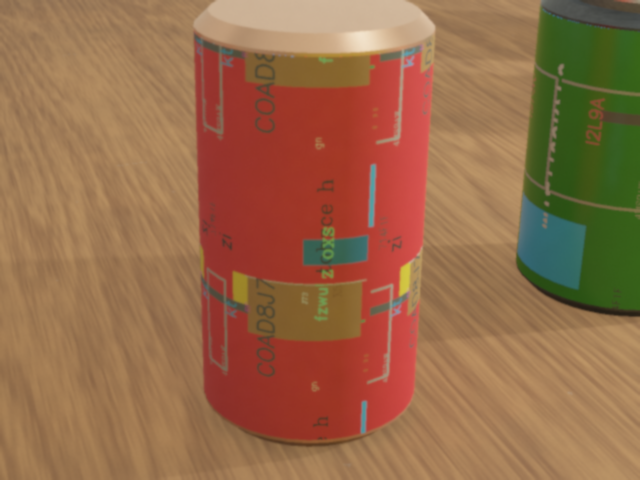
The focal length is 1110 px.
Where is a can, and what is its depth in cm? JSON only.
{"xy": [311, 212], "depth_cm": 29.0}
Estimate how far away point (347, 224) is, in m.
0.293
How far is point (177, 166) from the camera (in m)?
0.544
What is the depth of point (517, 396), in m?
0.352
